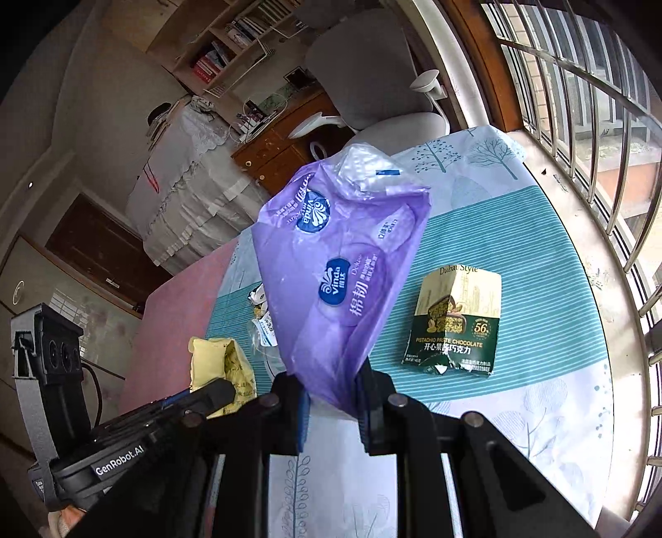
At what distance from the camera does the point at (346, 474) appear? Say it as you would aloud. Answer: two hundred nine millimetres
The point at (208, 149) and the point at (283, 331): distance? Say it as you would aloud. Answer: one thousand six hundred thirty-five millimetres
Work out how far the point at (438, 349) is from the camera's viewpoint. Say it as you would aloud. Answer: one hundred ninety millimetres
how far between the point at (346, 474) and the point at (355, 289)
Say it as you would aloud. Answer: two hundred twenty-two millimetres
